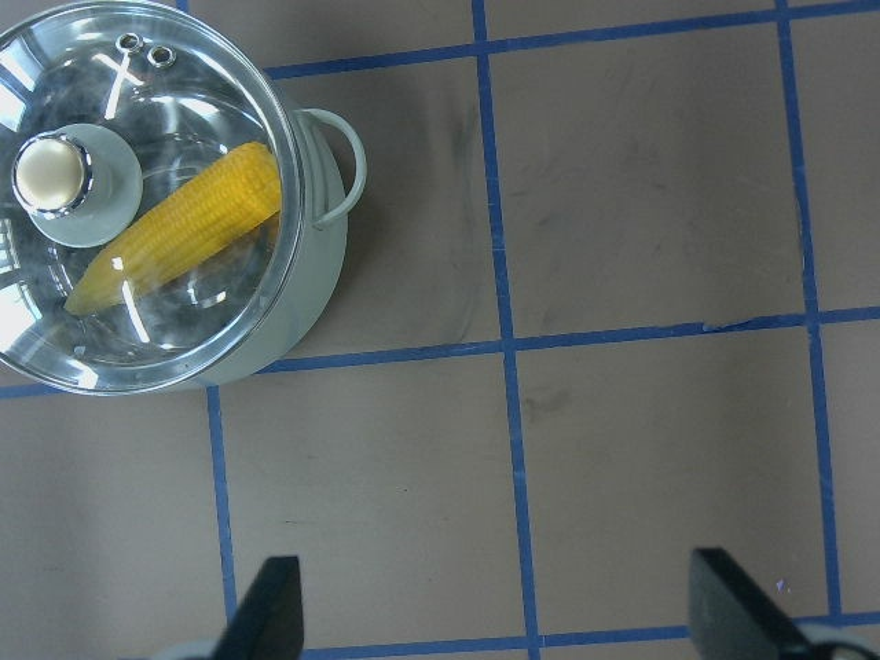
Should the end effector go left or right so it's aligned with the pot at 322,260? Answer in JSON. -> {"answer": "left"}
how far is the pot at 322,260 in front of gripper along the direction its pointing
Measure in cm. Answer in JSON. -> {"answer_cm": 29.4}
